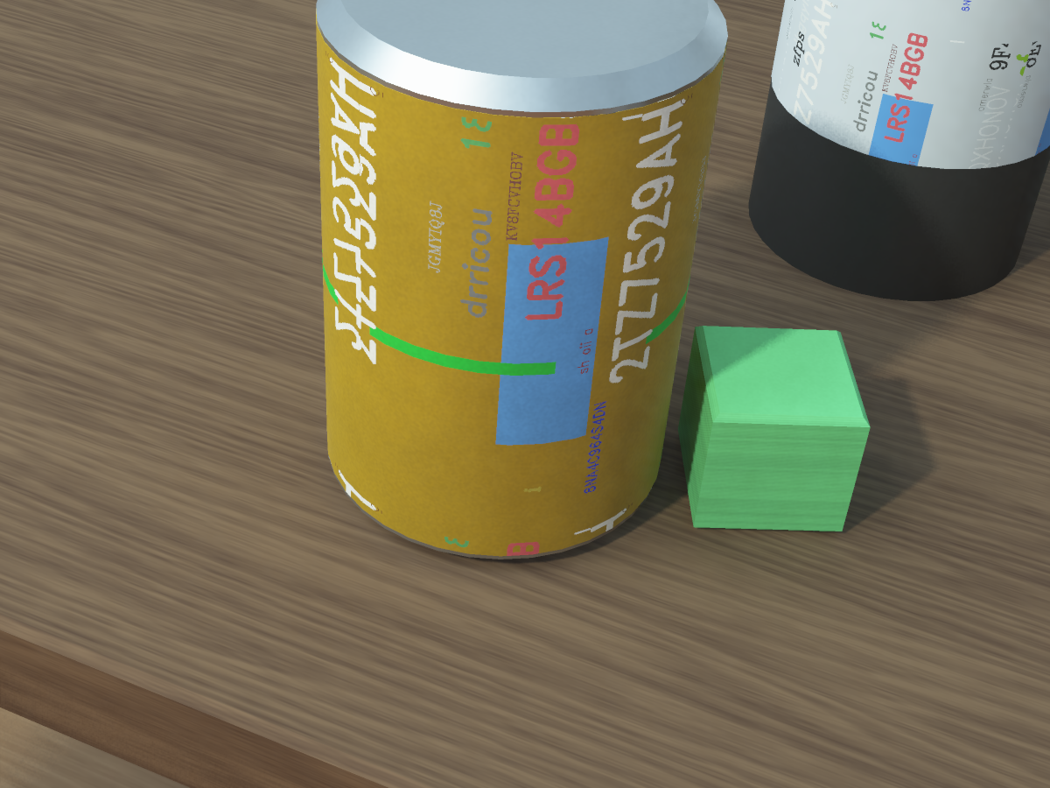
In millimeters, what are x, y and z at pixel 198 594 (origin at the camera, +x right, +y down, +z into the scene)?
(-65, 40, 299)

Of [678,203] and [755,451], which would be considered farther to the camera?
[755,451]

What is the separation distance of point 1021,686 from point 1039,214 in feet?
0.605

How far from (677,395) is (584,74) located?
12.8 cm

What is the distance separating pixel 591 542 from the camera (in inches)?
12.49

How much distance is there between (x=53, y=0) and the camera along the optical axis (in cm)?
50.1

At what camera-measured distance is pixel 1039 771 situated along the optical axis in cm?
27.8

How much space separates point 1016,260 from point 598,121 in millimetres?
204

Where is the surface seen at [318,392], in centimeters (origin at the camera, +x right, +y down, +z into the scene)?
(-4.8, 0.0, 35.0)

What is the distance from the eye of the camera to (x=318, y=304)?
377mm

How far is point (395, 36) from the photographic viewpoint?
0.251 metres

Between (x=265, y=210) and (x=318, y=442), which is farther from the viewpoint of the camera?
(x=265, y=210)

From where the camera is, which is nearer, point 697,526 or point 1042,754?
point 1042,754

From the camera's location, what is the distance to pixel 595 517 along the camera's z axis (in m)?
0.307

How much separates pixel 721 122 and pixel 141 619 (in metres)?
0.253

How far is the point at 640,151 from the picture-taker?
253mm

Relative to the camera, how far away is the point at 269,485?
325 millimetres
